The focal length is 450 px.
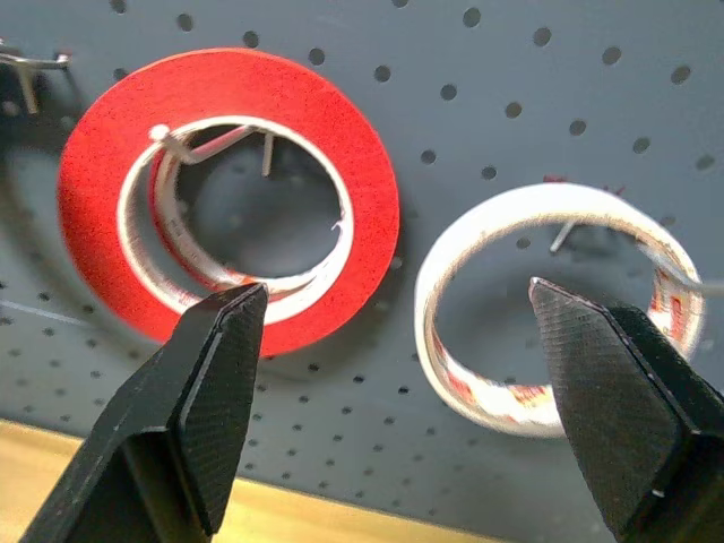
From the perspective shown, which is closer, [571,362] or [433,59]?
[571,362]

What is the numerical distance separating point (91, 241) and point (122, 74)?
69mm

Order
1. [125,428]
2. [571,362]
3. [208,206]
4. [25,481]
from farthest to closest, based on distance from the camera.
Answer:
1. [25,481]
2. [208,206]
3. [571,362]
4. [125,428]

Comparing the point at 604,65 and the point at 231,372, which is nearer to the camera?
the point at 231,372

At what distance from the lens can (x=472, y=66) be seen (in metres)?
0.164

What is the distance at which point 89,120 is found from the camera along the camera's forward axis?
0.153 metres

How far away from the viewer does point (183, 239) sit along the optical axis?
0.636 feet

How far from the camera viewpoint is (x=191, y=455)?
6.1 cm

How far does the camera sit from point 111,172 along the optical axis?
6.37 inches

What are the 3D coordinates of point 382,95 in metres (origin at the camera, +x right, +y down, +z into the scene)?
(0.010, -0.066, 0.171)

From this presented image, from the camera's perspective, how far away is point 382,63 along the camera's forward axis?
0.546 feet

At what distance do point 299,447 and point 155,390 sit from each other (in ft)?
0.827

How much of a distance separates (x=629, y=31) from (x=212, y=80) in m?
0.145

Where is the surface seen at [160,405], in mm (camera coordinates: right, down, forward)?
(-27, 19, 60)

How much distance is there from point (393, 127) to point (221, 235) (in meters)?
0.089

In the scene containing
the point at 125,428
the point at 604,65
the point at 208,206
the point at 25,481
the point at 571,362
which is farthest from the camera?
the point at 25,481

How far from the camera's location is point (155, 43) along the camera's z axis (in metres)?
0.171

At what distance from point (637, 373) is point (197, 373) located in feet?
0.223

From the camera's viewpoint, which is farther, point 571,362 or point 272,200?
point 272,200

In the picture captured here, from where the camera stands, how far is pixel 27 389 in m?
0.295

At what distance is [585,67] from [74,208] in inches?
7.82

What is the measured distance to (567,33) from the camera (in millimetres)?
156

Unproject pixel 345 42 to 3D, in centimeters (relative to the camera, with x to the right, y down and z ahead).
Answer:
(-0.4, -8.4, 16.4)
